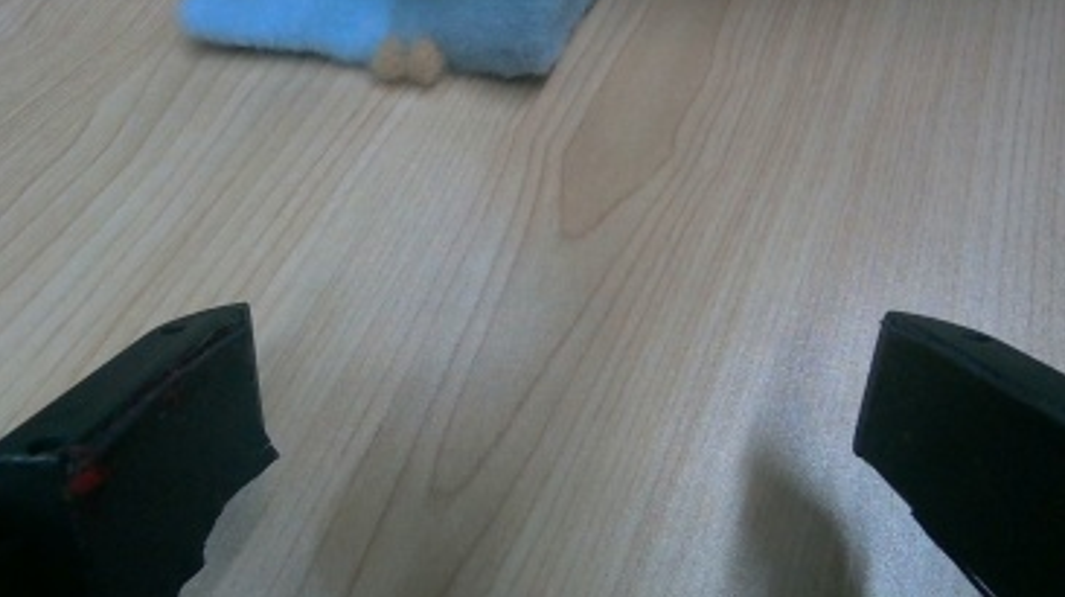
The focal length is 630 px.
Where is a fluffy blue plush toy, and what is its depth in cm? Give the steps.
Pixel: (417, 18)
Endpoints: (181, 23), (577, 23)
Size in the image = 577 - 181 = 396 px
Real size ~ 10.7 cm
Depth = focal length * real size / size in the image = 630 * 10.7 / 396 = 17.0 cm
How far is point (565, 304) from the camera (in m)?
0.125
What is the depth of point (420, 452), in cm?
11.2
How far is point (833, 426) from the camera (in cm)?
10.9
